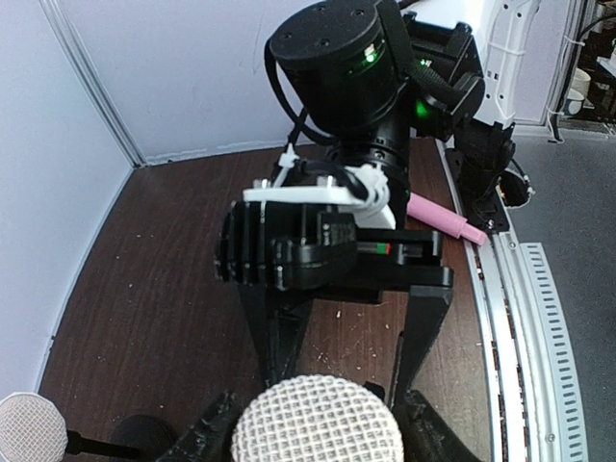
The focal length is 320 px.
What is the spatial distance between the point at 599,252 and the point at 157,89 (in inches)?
35.89

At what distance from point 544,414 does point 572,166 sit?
0.477m

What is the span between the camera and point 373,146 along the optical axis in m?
0.185

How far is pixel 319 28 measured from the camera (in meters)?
0.135

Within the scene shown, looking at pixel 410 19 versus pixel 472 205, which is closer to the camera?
pixel 410 19

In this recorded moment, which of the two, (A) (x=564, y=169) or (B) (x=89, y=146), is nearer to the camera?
(A) (x=564, y=169)

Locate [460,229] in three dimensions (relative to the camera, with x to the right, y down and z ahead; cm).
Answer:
(20.7, -1.6, 43.3)

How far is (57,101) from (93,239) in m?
0.312

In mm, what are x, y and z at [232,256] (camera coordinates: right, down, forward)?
(-24, 5, 92)

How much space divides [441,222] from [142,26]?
66.7 centimetres

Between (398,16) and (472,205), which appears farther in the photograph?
(472,205)

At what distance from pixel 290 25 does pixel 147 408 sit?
1.514 ft

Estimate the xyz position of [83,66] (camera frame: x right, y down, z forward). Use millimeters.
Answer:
(-524, -391, 526)

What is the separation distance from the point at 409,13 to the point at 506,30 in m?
0.175

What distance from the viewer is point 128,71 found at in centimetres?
56.9

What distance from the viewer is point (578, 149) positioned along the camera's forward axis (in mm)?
522

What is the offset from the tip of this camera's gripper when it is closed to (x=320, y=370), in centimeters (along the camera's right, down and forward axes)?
(0.5, 10.4, 27.9)

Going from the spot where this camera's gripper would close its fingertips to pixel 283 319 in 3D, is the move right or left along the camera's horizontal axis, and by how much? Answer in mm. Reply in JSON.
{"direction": "left", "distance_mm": 22}

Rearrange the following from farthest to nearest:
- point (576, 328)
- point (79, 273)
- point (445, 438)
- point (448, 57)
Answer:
point (79, 273)
point (576, 328)
point (448, 57)
point (445, 438)

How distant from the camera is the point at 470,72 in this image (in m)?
0.192

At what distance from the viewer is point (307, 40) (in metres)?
0.134

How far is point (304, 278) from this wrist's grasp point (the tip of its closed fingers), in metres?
0.043

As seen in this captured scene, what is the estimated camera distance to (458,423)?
304 mm

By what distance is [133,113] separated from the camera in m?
0.657

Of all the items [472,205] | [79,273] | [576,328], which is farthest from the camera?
[79,273]

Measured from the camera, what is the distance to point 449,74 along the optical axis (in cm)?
18.6

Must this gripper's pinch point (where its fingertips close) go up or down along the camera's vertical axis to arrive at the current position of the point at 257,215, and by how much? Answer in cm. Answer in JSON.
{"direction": "up", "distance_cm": 6.0}
